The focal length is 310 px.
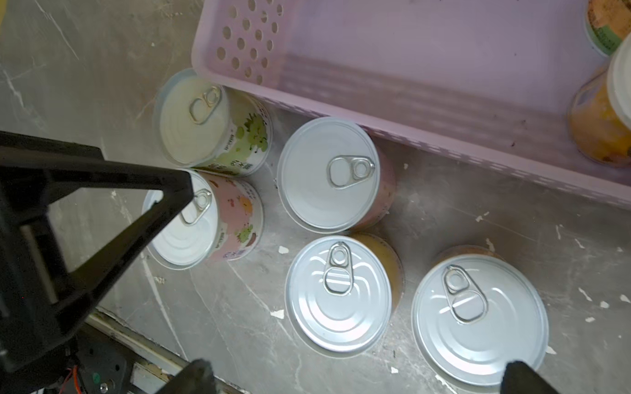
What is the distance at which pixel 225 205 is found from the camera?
0.257 metres

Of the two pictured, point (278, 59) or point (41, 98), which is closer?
point (278, 59)

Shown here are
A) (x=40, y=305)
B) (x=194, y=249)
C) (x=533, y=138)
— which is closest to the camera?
(x=40, y=305)

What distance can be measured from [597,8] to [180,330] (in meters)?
0.427

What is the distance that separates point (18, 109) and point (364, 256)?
0.500 m

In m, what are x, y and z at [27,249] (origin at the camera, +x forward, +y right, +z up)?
(0.114, -0.094, -0.016)

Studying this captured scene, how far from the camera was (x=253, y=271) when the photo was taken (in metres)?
0.302

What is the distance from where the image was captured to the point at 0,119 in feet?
1.511

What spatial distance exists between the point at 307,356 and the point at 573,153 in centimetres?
26.1

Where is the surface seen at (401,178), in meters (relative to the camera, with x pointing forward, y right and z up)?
(0.252, 0.074, 0.014)

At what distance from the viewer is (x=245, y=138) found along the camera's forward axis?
27.3cm

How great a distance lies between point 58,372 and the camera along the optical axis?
0.359 metres

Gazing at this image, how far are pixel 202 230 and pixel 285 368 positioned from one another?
5.45 inches

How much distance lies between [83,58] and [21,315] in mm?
393

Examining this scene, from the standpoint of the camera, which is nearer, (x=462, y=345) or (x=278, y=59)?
(x=462, y=345)

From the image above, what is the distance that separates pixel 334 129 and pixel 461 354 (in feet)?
0.506

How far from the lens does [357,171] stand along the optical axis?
206 mm

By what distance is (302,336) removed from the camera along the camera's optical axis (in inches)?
8.34

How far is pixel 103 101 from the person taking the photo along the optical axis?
1.282 ft

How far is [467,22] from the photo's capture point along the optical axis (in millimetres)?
236

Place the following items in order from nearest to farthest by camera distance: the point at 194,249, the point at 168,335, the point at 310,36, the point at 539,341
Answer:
the point at 539,341, the point at 194,249, the point at 310,36, the point at 168,335

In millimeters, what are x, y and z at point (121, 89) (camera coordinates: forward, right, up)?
(382, -217, 114)
